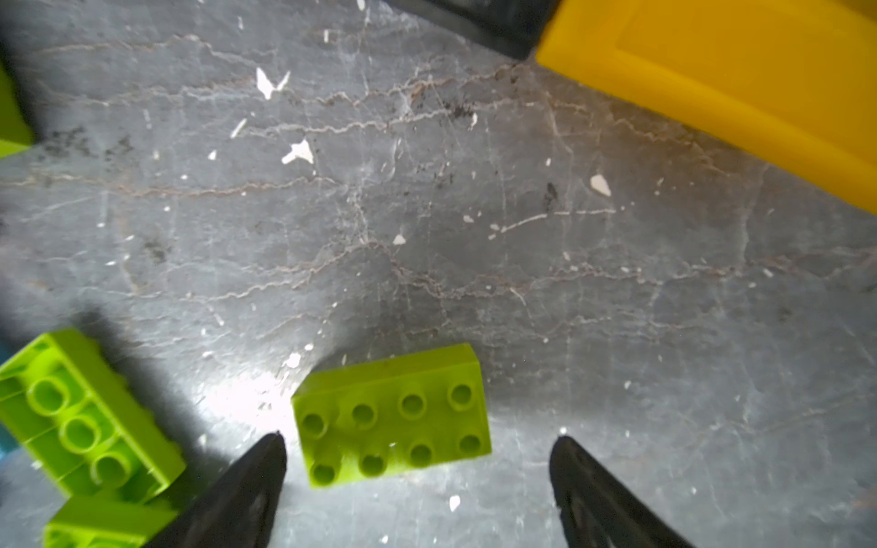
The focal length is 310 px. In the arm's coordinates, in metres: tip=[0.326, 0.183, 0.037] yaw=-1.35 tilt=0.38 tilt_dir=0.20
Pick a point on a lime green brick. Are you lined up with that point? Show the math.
Lime green brick: pixel (394, 415)
Spot straight below the gripper: (417, 439)
Error right in the picture ≈ -0.007 m
Error up in the picture ≈ 0.007 m
Picture right, in the arm's axes = (cos(yaw), sin(yaw)) = (cos(-1.35), sin(-1.35)) = (0.219, -0.976)
Picture up, in the arm's axes = (-sin(yaw), cos(yaw)) = (0.976, 0.219)
Move = error right × picture right + error up × picture up = -0.007 × (0.219, -0.976) + 0.007 × (0.976, 0.219) = (0.005, 0.008) m
Target = tip + move = (0.326, 0.183) + (0.005, 0.008) = (0.331, 0.191) m
Distance to move = √(0.005² + 0.008²) = 0.009 m
Lined up (within 0.02 m)? 0.009 < 0.02, so yes
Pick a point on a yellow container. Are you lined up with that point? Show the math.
Yellow container: pixel (763, 71)
Spot straight below the gripper: (417, 439)
Error right in the picture ≈ 0.084 m
Error up in the picture ≈ 0.098 m
Picture right, in the arm's axes = (cos(yaw), sin(yaw)) = (cos(-1.35), sin(-1.35)) = (0.219, -0.976)
Picture up, in the arm's axes = (-sin(yaw), cos(yaw)) = (0.976, 0.219)
Move = error right × picture right + error up × picture up = 0.084 × (0.219, -0.976) + 0.098 × (0.976, 0.219) = (0.114, -0.061) m
Target = tip + move = (0.326, 0.183) + (0.114, -0.061) = (0.440, 0.122) m
Distance to move = √(0.114² + (-0.061)²) = 0.129 m
Lined up (within 0.02 m)? 0.129 ≥ 0.02, so no
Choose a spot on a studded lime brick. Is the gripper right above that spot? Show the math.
Studded lime brick: pixel (92, 522)
Spot straight below the gripper: (417, 439)
Error right in the picture ≈ -0.105 m
Error up in the picture ≈ -0.027 m
Picture right, in the arm's axes = (cos(yaw), sin(yaw)) = (cos(-1.35), sin(-1.35)) = (0.219, -0.976)
Picture up, in the arm's axes = (-sin(yaw), cos(yaw)) = (0.976, 0.219)
Move = error right × picture right + error up × picture up = -0.105 × (0.219, -0.976) + (-0.027) × (0.976, 0.219) = (-0.049, 0.097) m
Target = tip + move = (0.326, 0.183) + (-0.049, 0.097) = (0.277, 0.280) m
Distance to move = √((-0.049)² + 0.097²) = 0.109 m
Lined up (within 0.02 m)? 0.109 ≥ 0.02, so no
